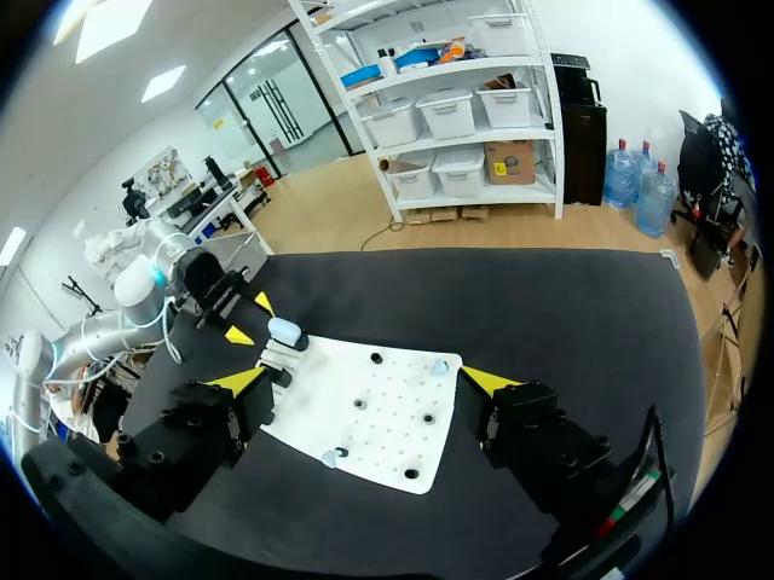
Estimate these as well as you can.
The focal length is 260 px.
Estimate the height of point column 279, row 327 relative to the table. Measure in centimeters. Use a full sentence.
Relative to the table, the height of point column 279, row 327 is 5.9 centimetres.
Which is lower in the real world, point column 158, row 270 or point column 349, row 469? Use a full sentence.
The one that's lower is point column 349, row 469.
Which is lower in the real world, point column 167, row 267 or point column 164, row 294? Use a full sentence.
Of point column 167, row 267 and point column 164, row 294, point column 164, row 294 is lower.
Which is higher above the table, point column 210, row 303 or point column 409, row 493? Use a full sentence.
The one that's higher is point column 210, row 303.
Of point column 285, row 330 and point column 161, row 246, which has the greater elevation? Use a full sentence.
Of point column 285, row 330 and point column 161, row 246, point column 161, row 246 is higher.
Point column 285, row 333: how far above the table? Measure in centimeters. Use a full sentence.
Point column 285, row 333 is 5.3 centimetres above the table.
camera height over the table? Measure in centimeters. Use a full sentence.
The camera is 27.1 centimetres above the table.
